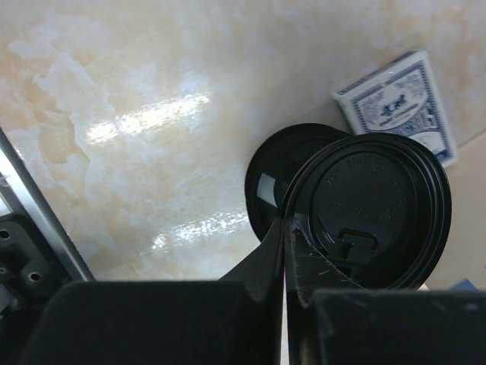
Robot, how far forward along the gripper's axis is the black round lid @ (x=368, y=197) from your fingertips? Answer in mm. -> 21
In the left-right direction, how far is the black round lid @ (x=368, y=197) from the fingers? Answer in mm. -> right by 43
